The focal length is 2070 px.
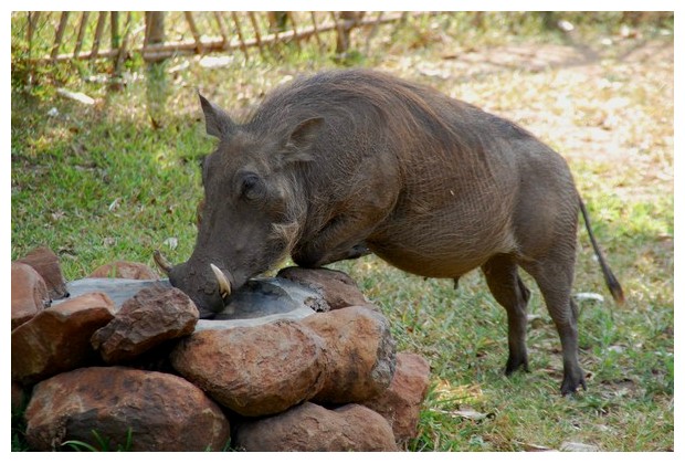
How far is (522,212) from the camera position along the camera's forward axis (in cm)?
1034

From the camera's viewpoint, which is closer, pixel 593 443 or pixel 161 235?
pixel 593 443

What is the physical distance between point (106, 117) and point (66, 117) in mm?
374

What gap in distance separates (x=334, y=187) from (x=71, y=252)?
10.9 feet

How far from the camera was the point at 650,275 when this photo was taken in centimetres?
1412

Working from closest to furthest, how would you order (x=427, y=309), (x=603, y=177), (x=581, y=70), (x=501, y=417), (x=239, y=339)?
(x=239, y=339) < (x=501, y=417) < (x=427, y=309) < (x=603, y=177) < (x=581, y=70)

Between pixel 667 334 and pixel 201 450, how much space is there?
6.57 metres

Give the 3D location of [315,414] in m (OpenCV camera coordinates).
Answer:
(-0.09, 0.59, 6.83)

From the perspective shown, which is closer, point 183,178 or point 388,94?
point 388,94

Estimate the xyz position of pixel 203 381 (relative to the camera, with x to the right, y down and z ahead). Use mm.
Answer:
(-436, 456, 6504)

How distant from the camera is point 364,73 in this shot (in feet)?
30.5

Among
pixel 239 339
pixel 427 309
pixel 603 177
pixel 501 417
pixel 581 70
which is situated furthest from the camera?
pixel 581 70

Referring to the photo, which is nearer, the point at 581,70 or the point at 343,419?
the point at 343,419

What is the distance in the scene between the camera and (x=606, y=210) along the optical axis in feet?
51.1

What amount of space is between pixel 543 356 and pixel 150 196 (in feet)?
9.24

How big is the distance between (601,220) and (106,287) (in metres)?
7.98

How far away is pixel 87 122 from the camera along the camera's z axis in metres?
14.2

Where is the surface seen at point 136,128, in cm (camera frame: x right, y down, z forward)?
(-144, -76, 1442)

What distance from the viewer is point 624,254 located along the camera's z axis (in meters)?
14.6

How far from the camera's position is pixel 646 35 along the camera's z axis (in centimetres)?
2264

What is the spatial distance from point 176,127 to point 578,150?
394 centimetres

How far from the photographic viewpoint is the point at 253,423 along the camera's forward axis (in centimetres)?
678

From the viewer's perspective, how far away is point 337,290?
8.34 metres
